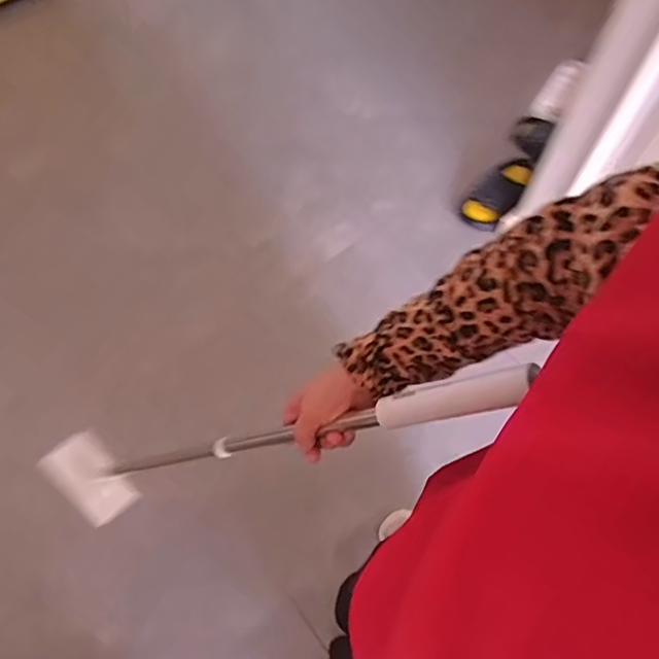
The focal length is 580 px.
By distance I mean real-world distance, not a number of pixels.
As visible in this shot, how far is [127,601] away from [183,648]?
0.526 ft

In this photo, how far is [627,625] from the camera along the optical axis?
198 mm

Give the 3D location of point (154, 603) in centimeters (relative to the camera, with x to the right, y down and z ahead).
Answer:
(-38.6, 60.7, 128.2)

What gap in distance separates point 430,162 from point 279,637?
145.1cm

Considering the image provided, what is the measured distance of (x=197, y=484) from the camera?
134.0 cm

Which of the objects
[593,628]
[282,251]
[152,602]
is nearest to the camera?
[593,628]

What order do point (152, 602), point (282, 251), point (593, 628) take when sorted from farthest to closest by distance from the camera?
point (282, 251)
point (152, 602)
point (593, 628)

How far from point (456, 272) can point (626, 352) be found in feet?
0.789

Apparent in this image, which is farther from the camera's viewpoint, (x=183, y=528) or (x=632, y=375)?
(x=183, y=528)

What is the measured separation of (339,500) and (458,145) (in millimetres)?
1184

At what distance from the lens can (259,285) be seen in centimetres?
180.1

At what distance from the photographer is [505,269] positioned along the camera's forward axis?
41.9cm

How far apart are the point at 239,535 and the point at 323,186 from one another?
1071 mm

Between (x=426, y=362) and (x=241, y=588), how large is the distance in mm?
1047

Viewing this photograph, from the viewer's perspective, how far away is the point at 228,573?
133.0 centimetres

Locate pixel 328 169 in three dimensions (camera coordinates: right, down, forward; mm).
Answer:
(-2, -512, 1853)

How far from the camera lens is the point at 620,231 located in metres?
0.308

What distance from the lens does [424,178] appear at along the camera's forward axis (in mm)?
1888

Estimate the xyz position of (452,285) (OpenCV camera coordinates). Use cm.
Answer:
(9.7, -3.4, 45.6)

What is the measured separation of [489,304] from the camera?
0.436 meters

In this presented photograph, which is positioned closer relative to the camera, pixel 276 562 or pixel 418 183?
pixel 276 562

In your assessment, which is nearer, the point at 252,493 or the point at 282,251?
the point at 252,493

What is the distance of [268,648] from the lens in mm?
1302
